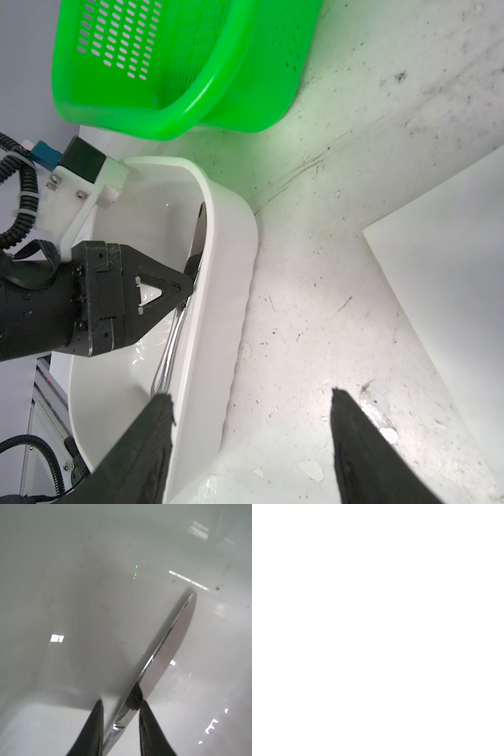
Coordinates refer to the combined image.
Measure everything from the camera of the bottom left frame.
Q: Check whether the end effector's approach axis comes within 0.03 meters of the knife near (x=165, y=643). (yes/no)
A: no
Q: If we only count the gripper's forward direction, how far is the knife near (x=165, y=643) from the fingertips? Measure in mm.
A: 8
